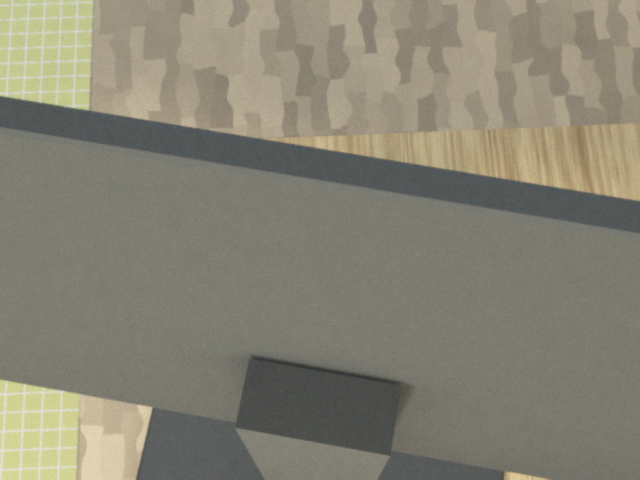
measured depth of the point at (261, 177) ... 8 inches.
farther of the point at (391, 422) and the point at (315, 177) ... The point at (391, 422).
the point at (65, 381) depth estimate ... 20 inches.
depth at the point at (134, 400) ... 21 inches.
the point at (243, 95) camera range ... 28 inches.
